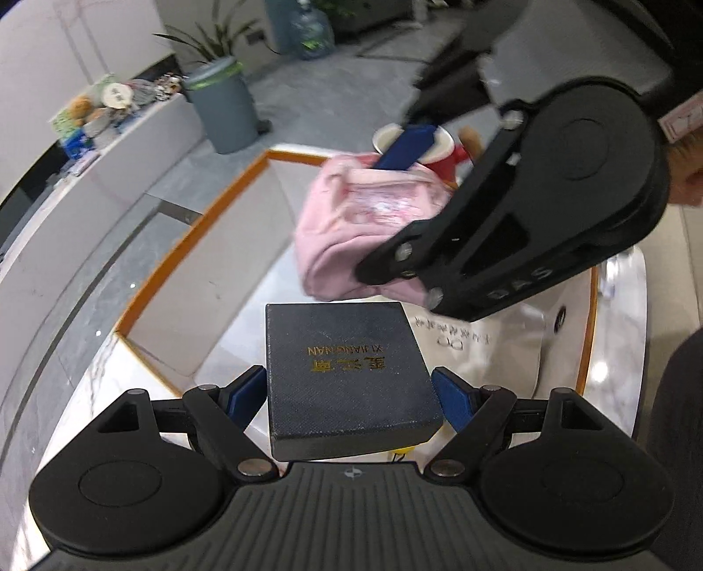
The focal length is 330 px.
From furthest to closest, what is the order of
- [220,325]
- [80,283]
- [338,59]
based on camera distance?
[338,59] → [80,283] → [220,325]

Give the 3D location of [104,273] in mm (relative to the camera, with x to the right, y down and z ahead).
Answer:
(-972, -67, 1024)

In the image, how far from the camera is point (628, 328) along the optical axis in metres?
0.218

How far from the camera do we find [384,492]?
2.09 inches

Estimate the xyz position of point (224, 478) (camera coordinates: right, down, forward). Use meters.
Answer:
(-0.026, 0.039, 0.056)

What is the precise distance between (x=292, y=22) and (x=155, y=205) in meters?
1.609

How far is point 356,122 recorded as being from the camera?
1.253m

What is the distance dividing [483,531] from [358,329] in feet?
0.353

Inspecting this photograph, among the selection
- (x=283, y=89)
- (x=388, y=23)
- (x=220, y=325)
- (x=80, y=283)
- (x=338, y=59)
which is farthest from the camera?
(x=388, y=23)

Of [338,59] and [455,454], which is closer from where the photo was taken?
[455,454]

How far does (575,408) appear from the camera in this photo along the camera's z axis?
0.246 ft

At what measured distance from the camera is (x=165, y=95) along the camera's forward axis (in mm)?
1192

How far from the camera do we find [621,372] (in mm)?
199

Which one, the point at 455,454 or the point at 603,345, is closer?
the point at 455,454

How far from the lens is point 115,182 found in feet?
3.663

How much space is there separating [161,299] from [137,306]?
0.022m

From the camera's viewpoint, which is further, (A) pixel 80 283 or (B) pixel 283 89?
(B) pixel 283 89

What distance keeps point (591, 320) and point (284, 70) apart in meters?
2.366

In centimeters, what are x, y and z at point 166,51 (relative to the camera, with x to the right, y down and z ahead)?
(-97.6, -127.4, 117.2)

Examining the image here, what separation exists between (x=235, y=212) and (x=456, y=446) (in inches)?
10.52

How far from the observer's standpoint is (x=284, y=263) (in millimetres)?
335

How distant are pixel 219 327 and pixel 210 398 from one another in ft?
0.741

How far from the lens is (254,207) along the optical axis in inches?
11.62
